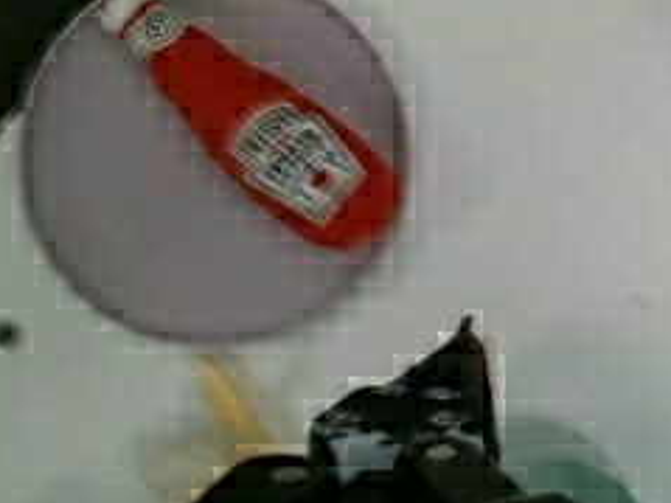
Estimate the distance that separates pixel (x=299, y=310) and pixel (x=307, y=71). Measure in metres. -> 0.158m.
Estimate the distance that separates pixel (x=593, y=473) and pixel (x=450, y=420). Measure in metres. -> 0.495m.
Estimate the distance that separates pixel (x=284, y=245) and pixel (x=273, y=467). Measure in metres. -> 0.482m.
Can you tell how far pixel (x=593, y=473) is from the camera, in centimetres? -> 57.7cm.
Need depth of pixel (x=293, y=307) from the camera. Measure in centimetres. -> 58.9cm.
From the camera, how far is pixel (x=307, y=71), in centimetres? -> 58.4cm.
